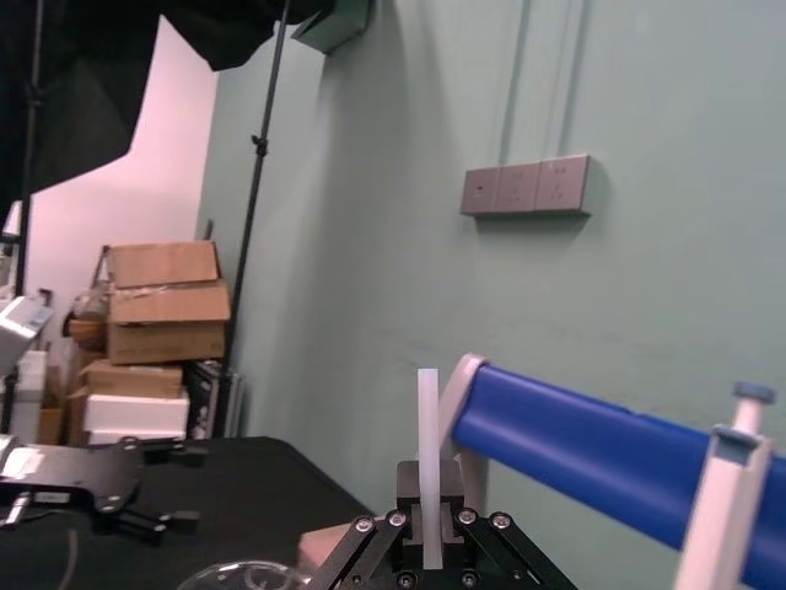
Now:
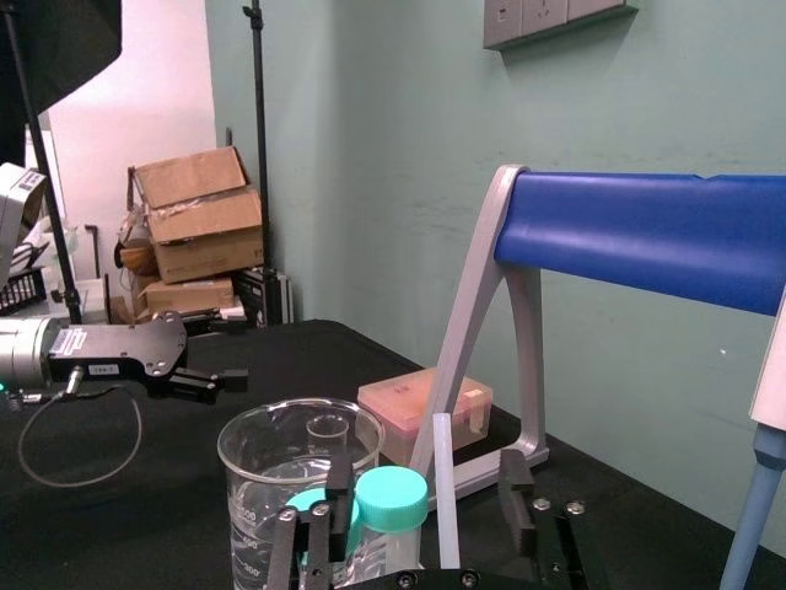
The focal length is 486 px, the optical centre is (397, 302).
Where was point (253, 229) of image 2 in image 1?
[215, 323]
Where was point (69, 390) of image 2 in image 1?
[12, 519]
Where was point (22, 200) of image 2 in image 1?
[29, 336]
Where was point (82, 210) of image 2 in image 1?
[42, 273]
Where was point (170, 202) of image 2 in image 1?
[137, 284]
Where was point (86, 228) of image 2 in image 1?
[41, 291]
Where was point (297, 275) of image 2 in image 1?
[251, 376]
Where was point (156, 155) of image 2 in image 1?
[133, 233]
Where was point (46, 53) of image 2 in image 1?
[57, 142]
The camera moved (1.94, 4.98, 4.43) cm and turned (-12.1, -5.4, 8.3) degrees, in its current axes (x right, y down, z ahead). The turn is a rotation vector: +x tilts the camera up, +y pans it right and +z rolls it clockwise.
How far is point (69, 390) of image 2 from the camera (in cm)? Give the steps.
In image 1: (12, 519)
Lens distortion: small
With the camera's turn undone = (12, 519) rotated by (12.1, 5.4, -8.3) degrees = (129, 438)
Shift in x = 129 - 69 = 60 px
Pixels from centre = 129 - 397 = -268 px
Depth = (focal length · move right - pixels from centre · move ahead) / shift = (486 · 1.94 - (-268) · 4.43) / 60 = (942.84 - (-1187.24)) / 60 = 2130.08 / 60 = 35.5 cm
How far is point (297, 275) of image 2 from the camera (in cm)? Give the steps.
In image 1: (251, 376)
Lens distortion: small
With the camera's turn undone = (251, 376) rotated by (12.1, 5.4, -8.3) degrees = (306, 289)
Shift in y = 289 - 275 = 14 px
Pixels from centre = 289 - 302 = -13 px
Depth = (focal length · move down - pixels from centre · move ahead) / shift = (486 · 4.98 - (-13) · 4.43) / 14 = (2420.28 - (-57.59)) / 14 = 2477.87 / 14 = 177.0 cm
